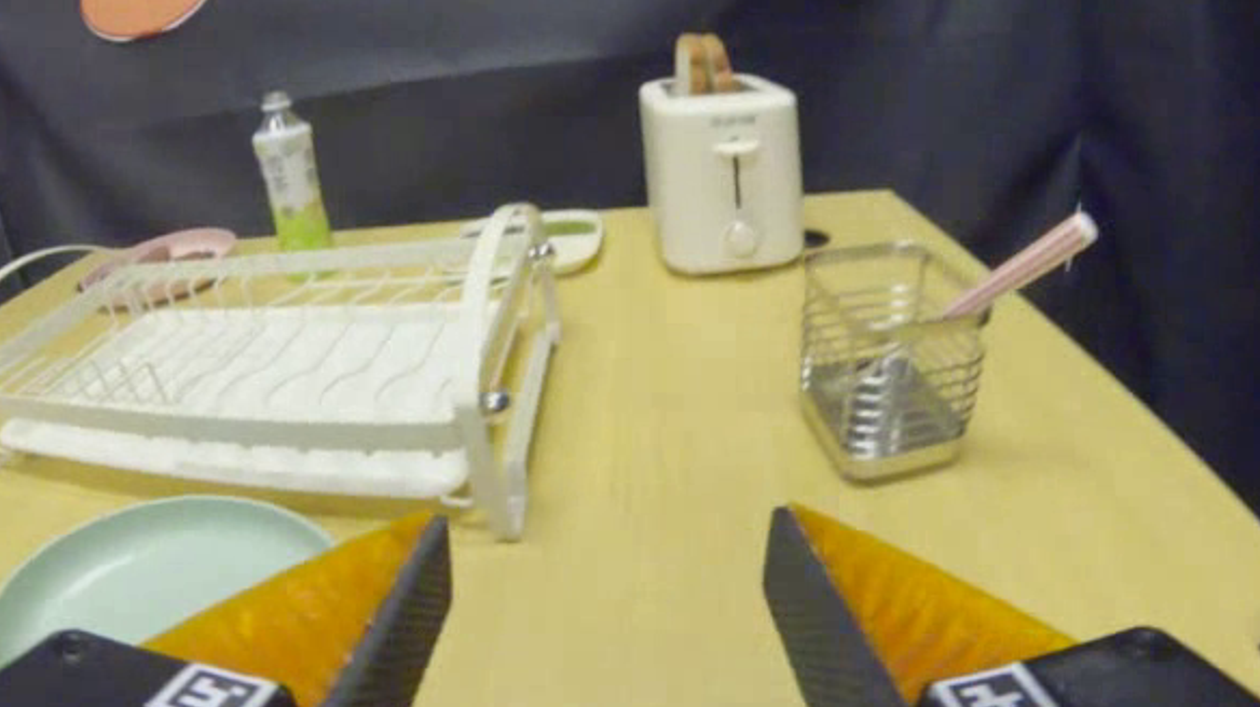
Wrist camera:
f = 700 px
Would a 30cm slot accommodate the white toaster widthwise? (yes/no) Answer: Yes
Let me check the distance from the pale green plate @ (x=137, y=570) to the small bottle @ (x=285, y=173). Give it in cm. Just the number. Answer: 47.3
Measure the straight-line distance from the wooden table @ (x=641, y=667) to the white toaster @ (x=723, y=173). Give it in cm. Just the number. Answer: 42.7
How far into the scene is the white dish rack, counting from the camera, in cm? Just the number. Answer: 44.5
Between the wooden table and the white toaster, what's closest to the camera? Answer: wooden table
